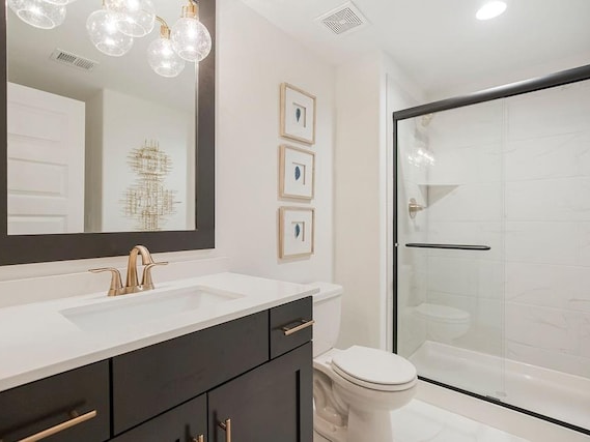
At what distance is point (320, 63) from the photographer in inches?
85.3

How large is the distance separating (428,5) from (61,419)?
7.04 feet

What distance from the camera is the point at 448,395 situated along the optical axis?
200cm

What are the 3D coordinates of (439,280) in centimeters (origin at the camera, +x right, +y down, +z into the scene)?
(107, 44, 234)

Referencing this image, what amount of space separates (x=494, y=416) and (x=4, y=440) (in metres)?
2.23

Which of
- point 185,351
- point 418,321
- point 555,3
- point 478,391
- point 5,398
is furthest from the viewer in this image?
point 418,321

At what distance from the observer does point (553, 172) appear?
222 cm

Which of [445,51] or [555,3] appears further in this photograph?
[445,51]

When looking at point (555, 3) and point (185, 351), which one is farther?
point (555, 3)

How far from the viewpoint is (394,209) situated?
2.23 metres

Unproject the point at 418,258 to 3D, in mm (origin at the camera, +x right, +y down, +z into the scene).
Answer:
(926, 281, 2375)

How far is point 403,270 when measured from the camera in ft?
7.58

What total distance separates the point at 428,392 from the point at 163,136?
85.9 inches

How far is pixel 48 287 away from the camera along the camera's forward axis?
38.6 inches

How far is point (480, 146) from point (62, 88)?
2444 mm

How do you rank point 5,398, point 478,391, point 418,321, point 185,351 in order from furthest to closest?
point 418,321 > point 478,391 > point 185,351 > point 5,398

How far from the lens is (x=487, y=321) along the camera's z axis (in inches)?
88.1

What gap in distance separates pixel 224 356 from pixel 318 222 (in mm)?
1416

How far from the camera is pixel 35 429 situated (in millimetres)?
523

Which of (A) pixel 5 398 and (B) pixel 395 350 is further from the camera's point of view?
(B) pixel 395 350

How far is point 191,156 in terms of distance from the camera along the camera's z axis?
139cm

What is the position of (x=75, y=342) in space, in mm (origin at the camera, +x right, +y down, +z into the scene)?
(-445, 245, 633)

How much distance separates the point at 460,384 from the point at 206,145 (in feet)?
7.00
